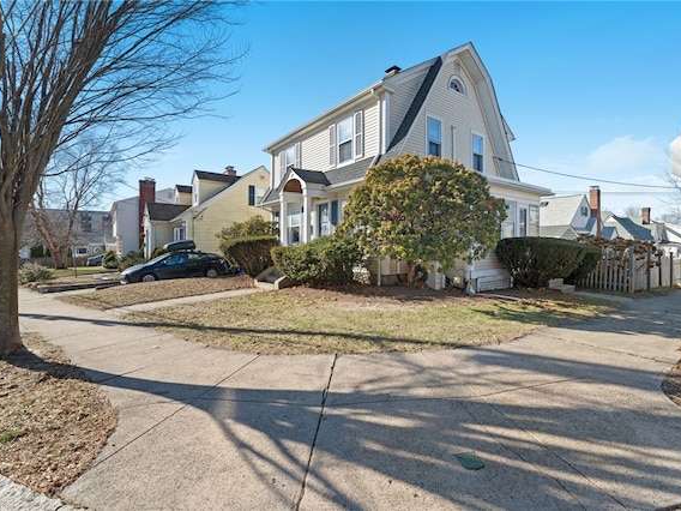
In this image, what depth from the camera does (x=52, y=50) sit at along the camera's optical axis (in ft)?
15.2

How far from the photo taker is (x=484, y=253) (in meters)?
9.30

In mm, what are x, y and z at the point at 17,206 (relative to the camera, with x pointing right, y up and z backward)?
(-4676, 704, -5001)

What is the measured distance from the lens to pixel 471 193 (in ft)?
29.6

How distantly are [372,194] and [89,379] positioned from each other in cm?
708

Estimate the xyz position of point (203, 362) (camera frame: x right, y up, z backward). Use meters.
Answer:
(-1.85, -1.44, -4.75)

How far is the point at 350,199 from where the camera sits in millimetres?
9923

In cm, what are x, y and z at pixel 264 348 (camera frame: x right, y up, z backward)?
(-114, -138, -529)

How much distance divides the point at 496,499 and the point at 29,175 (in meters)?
6.60

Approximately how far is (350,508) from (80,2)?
632cm

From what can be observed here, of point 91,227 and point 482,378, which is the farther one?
point 91,227

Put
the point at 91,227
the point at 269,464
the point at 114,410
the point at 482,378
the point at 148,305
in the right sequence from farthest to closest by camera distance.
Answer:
the point at 91,227, the point at 148,305, the point at 482,378, the point at 114,410, the point at 269,464

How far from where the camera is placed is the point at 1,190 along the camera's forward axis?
4.70 meters

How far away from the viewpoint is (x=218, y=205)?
80.4 ft

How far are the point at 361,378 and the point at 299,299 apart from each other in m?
5.60

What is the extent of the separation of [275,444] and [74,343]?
4.99m

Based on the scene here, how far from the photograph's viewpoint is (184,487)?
232cm

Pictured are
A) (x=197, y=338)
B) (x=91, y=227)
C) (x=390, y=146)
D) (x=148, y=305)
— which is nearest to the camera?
(x=197, y=338)

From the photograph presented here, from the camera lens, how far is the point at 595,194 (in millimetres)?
37129

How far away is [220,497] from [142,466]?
29.4 inches

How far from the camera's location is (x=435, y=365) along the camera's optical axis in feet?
15.1

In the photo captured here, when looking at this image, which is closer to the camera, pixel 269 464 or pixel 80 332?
pixel 269 464

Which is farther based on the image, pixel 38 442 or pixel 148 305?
pixel 148 305
